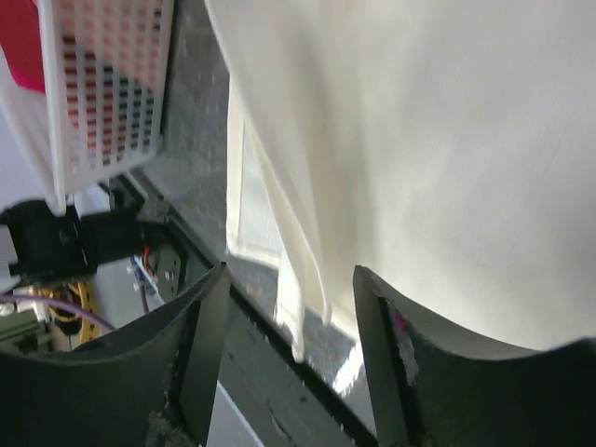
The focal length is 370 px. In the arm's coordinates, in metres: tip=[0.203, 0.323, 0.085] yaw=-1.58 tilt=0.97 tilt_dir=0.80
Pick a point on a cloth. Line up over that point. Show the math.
Cloth: at (425, 128)
Spot straight below the gripper: (391, 237)
Gap right in the picture ≈ 0.015 m
Gap up in the picture ≈ 0.058 m
Picture right, in the arm's axes = (cos(yaw), sin(yaw)) = (cos(-1.58), sin(-1.58)) = (-0.009, -1.000)
Picture up, in the arm's axes = (-sin(yaw), cos(yaw)) = (1.000, -0.009)
Move = gap right * picture right + gap up * picture up = 0.015 * (-0.009, -1.000) + 0.058 * (1.000, -0.009) = (0.058, -0.016) m
Goal = tip + move = (0.203, 0.323) + (0.058, -0.016) = (0.261, 0.307) m
Length of the move = sqrt(0.058^2 + (-0.016)^2) = 0.060 m
Lined up to begin with (within 0.02 m)? 0.060 >= 0.02, so no
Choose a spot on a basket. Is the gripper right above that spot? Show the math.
Basket: at (81, 134)
Spot straight below the gripper: (391, 237)
Gap right in the picture ≈ -0.231 m
Gap up in the picture ≈ 0.055 m
Picture right, in the arm's axes = (cos(yaw), sin(yaw)) = (cos(-1.58), sin(-1.58)) = (-0.009, -1.000)
Picture up, in the arm's axes = (-sin(yaw), cos(yaw)) = (1.000, -0.009)
Move = gap right * picture right + gap up * picture up = -0.231 * (-0.009, -1.000) + 0.055 * (1.000, -0.009) = (0.057, 0.231) m
Goal = tip + move = (0.203, 0.323) + (0.057, 0.231) = (0.260, 0.554) m
Length of the move = sqrt(0.057^2 + 0.231^2) = 0.238 m
Lined up (within 0.02 m)? 0.238 >= 0.02, so no
